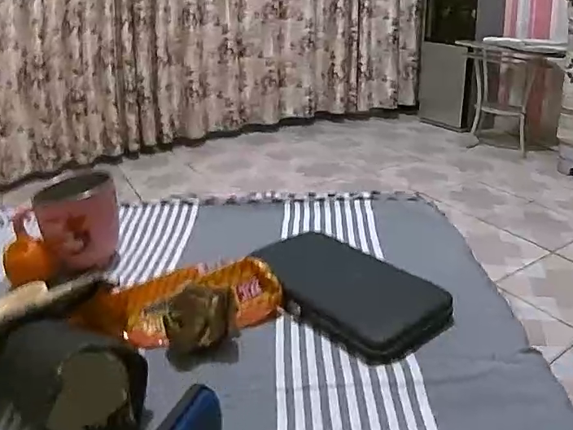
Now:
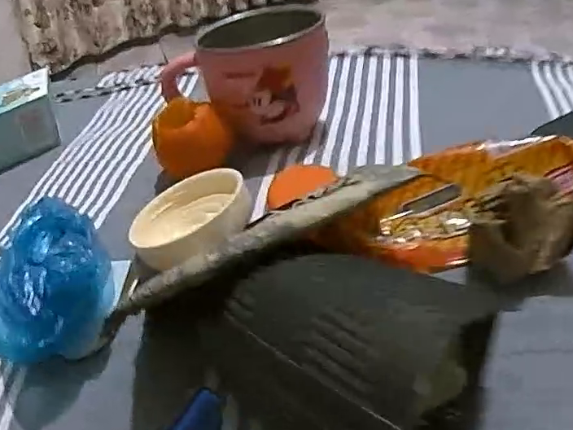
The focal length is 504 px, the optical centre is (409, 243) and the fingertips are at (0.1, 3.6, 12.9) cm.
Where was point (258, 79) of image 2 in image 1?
[64, 224]
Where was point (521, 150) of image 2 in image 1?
[221, 268]
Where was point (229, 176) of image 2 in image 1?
[39, 285]
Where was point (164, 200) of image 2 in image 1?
[4, 299]
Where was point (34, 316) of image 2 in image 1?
out of view
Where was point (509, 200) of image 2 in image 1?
[178, 298]
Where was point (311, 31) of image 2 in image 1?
[102, 189]
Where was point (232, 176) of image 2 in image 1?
[43, 287]
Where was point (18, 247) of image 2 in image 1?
out of view
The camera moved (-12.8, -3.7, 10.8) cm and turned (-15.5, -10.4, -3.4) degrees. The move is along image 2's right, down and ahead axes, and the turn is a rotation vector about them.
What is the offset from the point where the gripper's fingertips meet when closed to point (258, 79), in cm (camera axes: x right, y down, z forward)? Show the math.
Match in image 1: (64, 224)
Lens distortion: too large to triangulate
Estimated depth ≈ 25.6 cm
Right of the camera ≈ -8.2 cm
Down from the camera ≈ -9.0 cm
From the fingertips = (right, down, depth) - fingertips = (-8.2, -9.0, 25.6) - (0.1, 3.6, 12.9) = (-8.3, -12.6, 12.7) cm
If I closed now, would that point be between the fingertips? no
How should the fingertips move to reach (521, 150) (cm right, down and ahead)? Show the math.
Match in image 1: (221, 268)
Lens distortion: too large to triangulate
Estimated depth ≈ 25.1 cm
Right of the camera ≈ 5.8 cm
Down from the camera ≈ -4.8 cm
From the fingertips = (right, down, depth) - fingertips = (5.8, -4.8, 25.1) - (0.1, 3.6, 12.9) = (5.7, -8.4, 12.2) cm
If I closed now, would that point be between the fingertips? no
